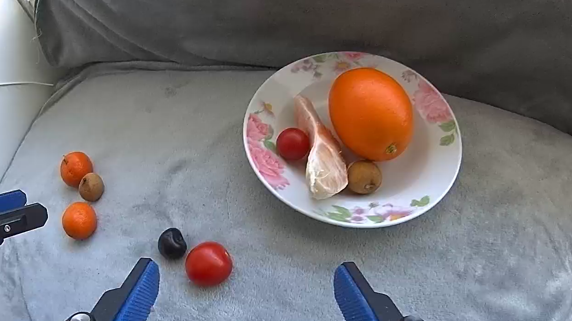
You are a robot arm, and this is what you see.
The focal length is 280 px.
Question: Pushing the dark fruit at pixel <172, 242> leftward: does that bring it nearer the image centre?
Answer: no

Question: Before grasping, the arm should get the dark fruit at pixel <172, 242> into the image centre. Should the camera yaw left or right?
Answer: left

